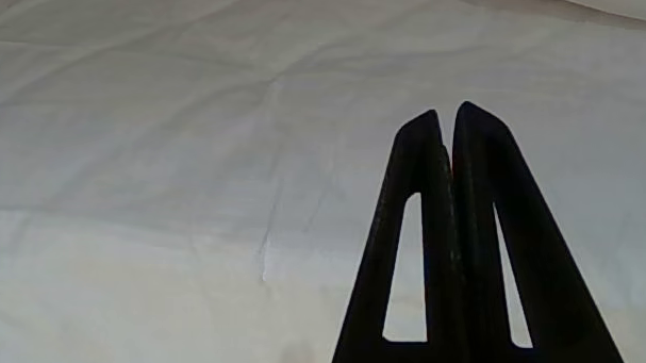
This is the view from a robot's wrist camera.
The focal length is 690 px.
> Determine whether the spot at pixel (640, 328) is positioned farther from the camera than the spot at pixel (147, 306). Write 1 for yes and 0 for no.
0
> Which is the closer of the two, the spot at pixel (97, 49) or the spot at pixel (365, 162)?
the spot at pixel (365, 162)
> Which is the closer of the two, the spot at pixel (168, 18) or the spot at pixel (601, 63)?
the spot at pixel (601, 63)
